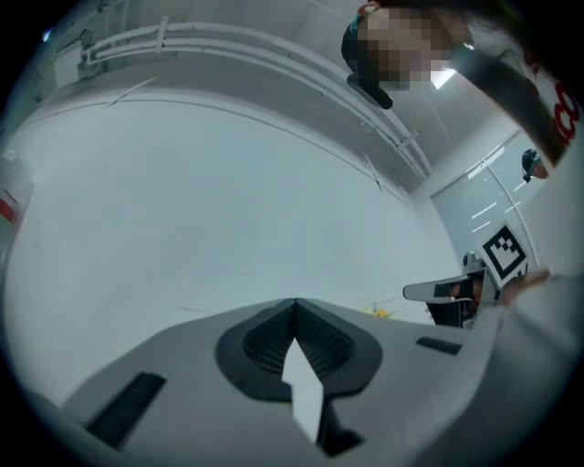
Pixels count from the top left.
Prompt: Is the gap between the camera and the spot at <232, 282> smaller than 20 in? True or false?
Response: True

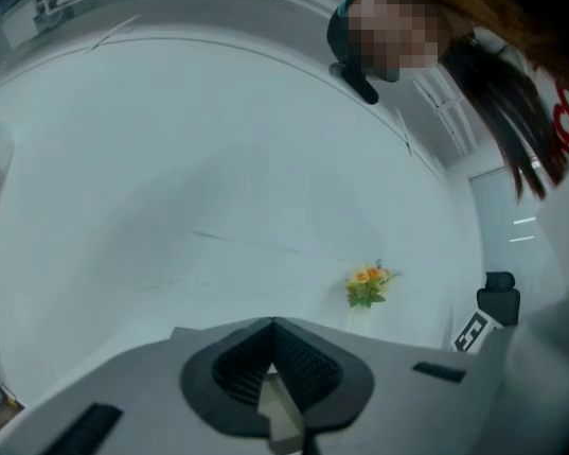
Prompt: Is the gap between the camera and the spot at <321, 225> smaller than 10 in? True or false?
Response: False

